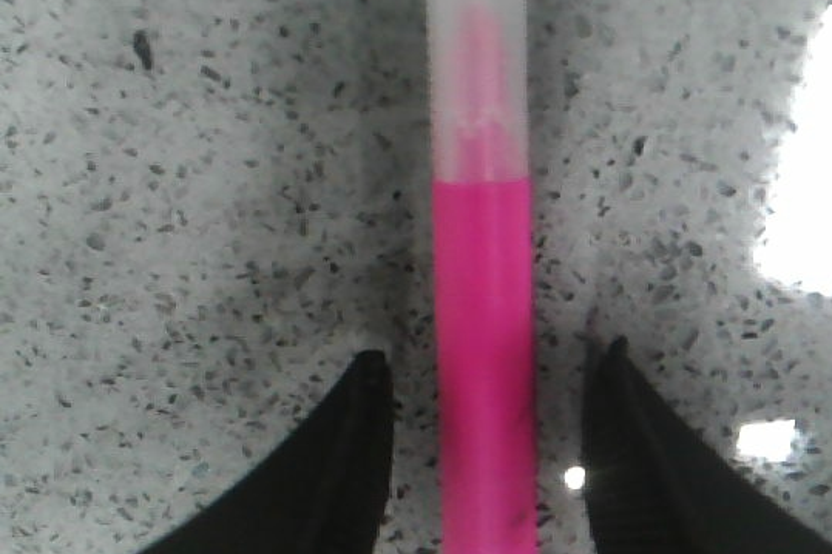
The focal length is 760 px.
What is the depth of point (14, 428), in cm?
14.7
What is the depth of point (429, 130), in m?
0.13
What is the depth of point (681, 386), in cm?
12.5
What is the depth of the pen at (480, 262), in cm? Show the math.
Physical size ≈ 1.5 cm
Edge pixels: (434, 263), (531, 261)
Apparent size = √((531 - 434)² + (263 - 261)²) = 97 px
Depth = focal length × physical size / apparent size = 760 × 1.5 / 97 = 11.8 cm
